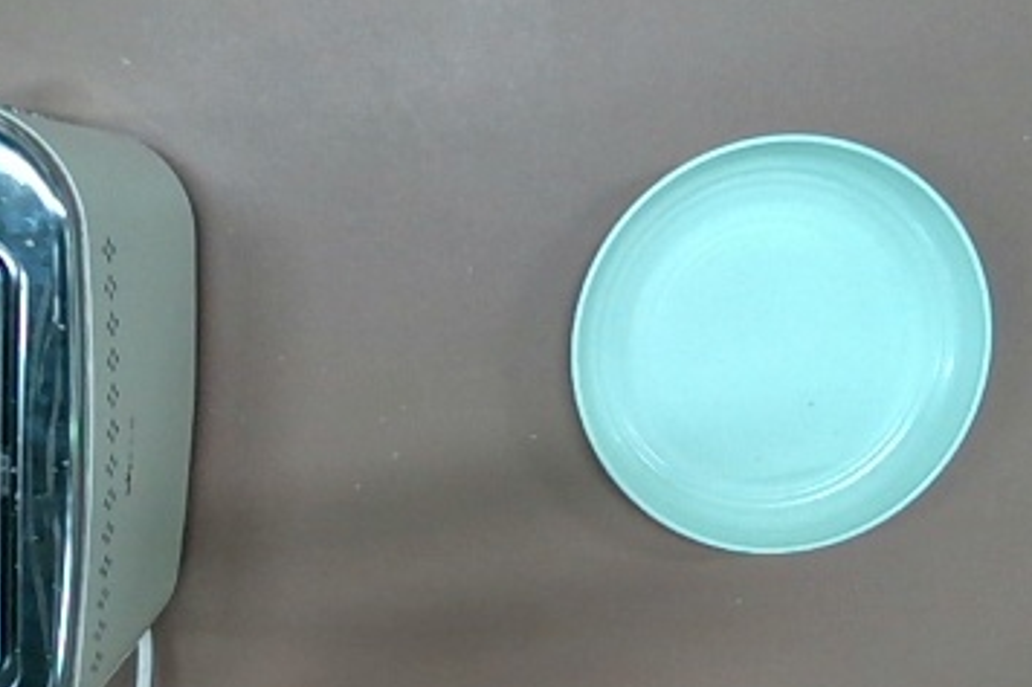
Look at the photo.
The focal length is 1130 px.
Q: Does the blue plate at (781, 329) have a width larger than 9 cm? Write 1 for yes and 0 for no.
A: 1
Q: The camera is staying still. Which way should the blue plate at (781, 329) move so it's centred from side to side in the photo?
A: left
